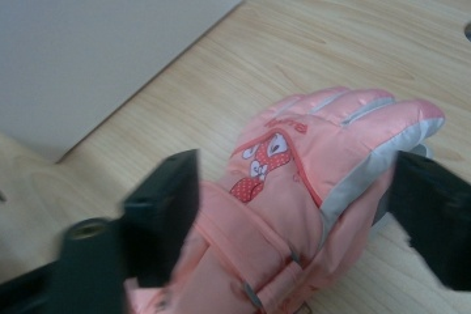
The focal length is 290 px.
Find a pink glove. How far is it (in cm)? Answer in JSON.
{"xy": [319, 144], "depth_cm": 14.9}
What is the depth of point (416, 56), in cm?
29.3
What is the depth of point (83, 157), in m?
0.256
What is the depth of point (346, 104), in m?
0.168
